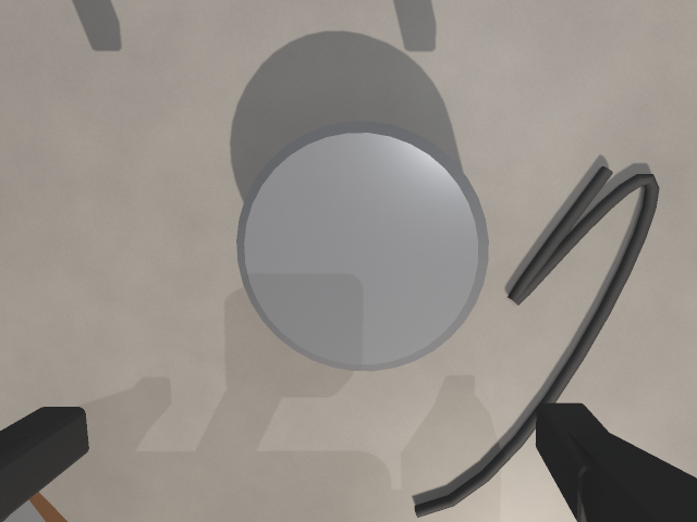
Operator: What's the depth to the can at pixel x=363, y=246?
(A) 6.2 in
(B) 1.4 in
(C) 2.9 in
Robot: (A) 6.2 in
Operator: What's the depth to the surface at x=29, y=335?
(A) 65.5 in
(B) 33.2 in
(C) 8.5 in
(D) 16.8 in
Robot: (C) 8.5 in
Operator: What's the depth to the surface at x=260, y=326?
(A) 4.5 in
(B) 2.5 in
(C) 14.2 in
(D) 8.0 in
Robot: (D) 8.0 in
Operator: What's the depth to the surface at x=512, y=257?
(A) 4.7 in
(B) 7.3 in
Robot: (B) 7.3 in
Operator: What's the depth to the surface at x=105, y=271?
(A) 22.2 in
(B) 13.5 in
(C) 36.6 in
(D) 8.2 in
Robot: (D) 8.2 in
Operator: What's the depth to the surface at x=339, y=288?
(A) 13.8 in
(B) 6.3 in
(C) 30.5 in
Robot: (B) 6.3 in
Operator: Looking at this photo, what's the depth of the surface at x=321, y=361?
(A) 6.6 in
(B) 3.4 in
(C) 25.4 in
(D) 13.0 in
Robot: (A) 6.6 in
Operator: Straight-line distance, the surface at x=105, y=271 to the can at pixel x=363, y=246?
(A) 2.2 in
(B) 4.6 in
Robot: (B) 4.6 in
